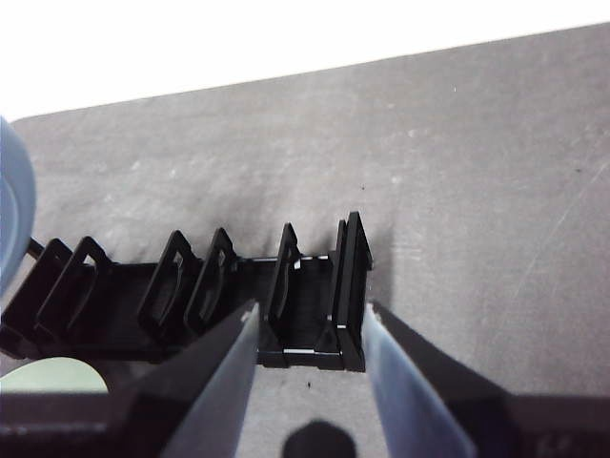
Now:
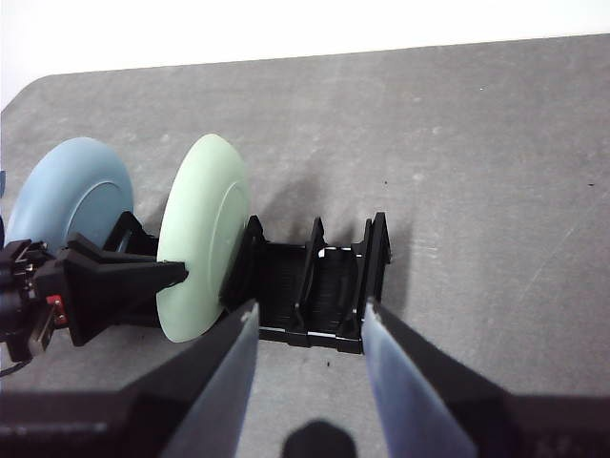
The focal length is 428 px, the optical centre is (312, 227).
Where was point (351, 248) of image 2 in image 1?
[328, 256]
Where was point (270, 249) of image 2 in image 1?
[241, 265]
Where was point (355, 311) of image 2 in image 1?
[331, 322]
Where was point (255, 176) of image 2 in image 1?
[228, 194]
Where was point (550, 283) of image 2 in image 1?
[546, 276]
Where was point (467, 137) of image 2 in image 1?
[444, 137]
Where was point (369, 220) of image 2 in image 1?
[342, 221]
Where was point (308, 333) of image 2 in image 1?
[284, 351]
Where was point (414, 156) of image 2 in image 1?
[390, 159]
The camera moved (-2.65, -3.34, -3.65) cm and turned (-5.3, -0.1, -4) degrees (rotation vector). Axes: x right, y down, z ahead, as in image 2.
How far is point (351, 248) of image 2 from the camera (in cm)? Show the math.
Match in image 1: (328, 256)
Lens distortion: small
Corrected for the turn = (328, 256) rotated by (5.3, 0.1, 4) degrees = (328, 217)
Disparity in y = 217 - 248 = -31 px
Pixels from centre = 217 - 227 = -10 px
Depth = (focal length * move down - pixels from centre * move ahead) / disparity = (428 * (-3.34) - (-10) * (-3.65)) / (-31) = (-1429.52 - 36.5) / (-31) = -1466.02 / (-31) = 47.3 cm
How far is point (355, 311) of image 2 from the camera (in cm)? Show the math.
Match in image 1: (331, 322)
Lens distortion: small
Corrected for the turn = (331, 322) rotated by (5.3, 0.1, 4) degrees = (326, 282)
Disparity in x = 326 - 355 = -29 px
Pixels from centre = 326 - 312 = 14 px
Depth = (focal length * move right - pixels from centre * move ahead) / disparity = (428 * (-2.65) - 14 * (-3.65)) / (-29) = (-1134.2 - (-51.1)) / (-29) = -1083.1 / (-29) = 37.3 cm
